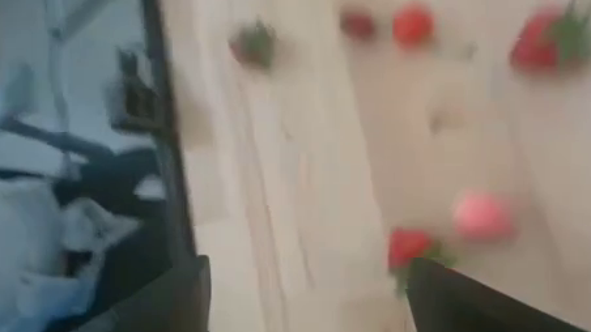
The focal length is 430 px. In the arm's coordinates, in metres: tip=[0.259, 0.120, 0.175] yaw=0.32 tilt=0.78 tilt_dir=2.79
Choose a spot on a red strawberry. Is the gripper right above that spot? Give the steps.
Red strawberry: at (357, 20)
Going straight down, the gripper lands at: (481, 264)
Error right in the image ≈ -0.068 m
Error up in the image ≈ 0.166 m
Image right, in the arm's axes = (cos(yaw), sin(yaw)) = (cos(0.32), sin(0.32)) = (0.949, 0.315)
Image up, in the arm's axes = (-sin(yaw), cos(yaw)) = (-0.315, 0.949)
Move = error right · image right + error up · image up = -0.068 · (0.949, 0.315) + 0.166 · (-0.315, 0.949) = (-0.117, 0.136) m
Goal = tip + move = (0.259, 0.120) + (-0.117, 0.136) = (0.142, 0.256) m
Distance to move = √((-0.117)² + 0.136²) = 0.179 m
Lined up (within 0.02 m)? 0.179 ≥ 0.02, so no
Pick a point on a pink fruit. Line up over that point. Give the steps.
Pink fruit: at (484, 224)
Going straight down, the gripper lands at: (481, 264)
Error right in the image ≈ 0.008 m
Error up in the image ≈ 0.023 m
Image right, in the arm's axes = (cos(yaw), sin(yaw)) = (cos(0.32), sin(0.32)) = (0.949, 0.315)
Image up, in the arm's axes = (-sin(yaw), cos(yaw)) = (-0.315, 0.949)
Move = error right · image right + error up · image up = 0.008 · (0.949, 0.315) + 0.023 · (-0.315, 0.949) = (0.000, 0.024) m
Goal = tip + move = (0.259, 0.120) + (0.000, 0.024) = (0.259, 0.144) m
Distance to move = √(0.000² + 0.024²) = 0.024 m
Already lined up (within 0.02 m)? 0.024 ≥ 0.02, so no
